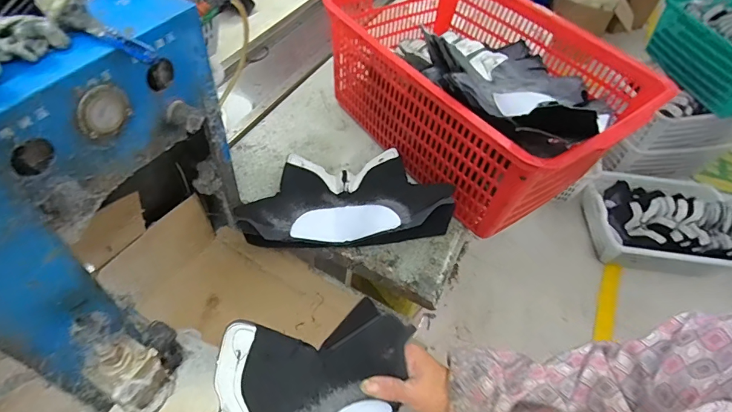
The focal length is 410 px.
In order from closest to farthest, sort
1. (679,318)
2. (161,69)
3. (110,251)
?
1. (679,318)
2. (161,69)
3. (110,251)

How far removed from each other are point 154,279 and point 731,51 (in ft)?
6.691

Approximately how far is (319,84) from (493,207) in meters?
0.541

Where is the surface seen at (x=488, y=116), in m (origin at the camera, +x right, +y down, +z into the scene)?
(0.187, -0.138, 0.643)

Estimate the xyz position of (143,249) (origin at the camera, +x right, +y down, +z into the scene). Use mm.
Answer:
(-360, 71, 644)

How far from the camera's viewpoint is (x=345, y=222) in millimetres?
720

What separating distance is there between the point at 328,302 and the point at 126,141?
0.425m

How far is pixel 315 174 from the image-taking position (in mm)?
790

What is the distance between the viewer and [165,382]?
0.322m

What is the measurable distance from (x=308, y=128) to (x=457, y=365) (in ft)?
2.104

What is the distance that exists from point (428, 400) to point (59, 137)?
443 mm

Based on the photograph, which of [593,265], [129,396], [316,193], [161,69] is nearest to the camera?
[129,396]

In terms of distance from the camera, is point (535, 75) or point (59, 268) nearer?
point (59, 268)

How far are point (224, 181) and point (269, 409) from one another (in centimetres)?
39.7

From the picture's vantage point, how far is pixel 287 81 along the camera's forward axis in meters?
1.014

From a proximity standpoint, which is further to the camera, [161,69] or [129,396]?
[161,69]

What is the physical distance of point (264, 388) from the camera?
0.417 metres

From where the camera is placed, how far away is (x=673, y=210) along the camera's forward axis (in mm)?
1674

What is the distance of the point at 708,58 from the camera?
1640 millimetres

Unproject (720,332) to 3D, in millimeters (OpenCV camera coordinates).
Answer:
(246, 88, 300)

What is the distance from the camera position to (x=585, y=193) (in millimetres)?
1712

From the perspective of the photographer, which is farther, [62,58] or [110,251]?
[110,251]

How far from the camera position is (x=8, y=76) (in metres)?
0.364
